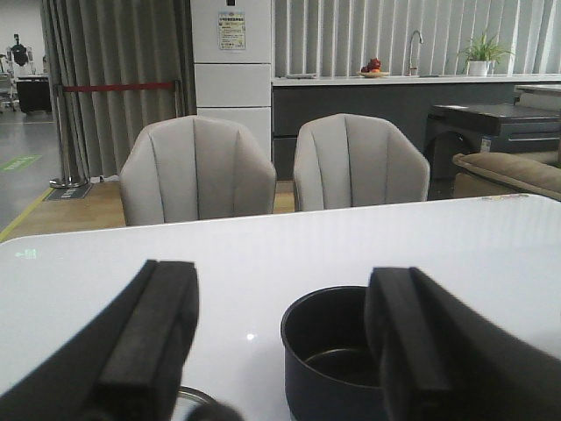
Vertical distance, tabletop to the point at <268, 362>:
0.0 cm.
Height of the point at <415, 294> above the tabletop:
29.7 cm.
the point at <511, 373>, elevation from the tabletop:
30.0 cm.
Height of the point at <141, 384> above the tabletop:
29.5 cm.
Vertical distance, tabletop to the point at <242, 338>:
0.0 cm.
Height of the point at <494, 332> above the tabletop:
30.0 cm.
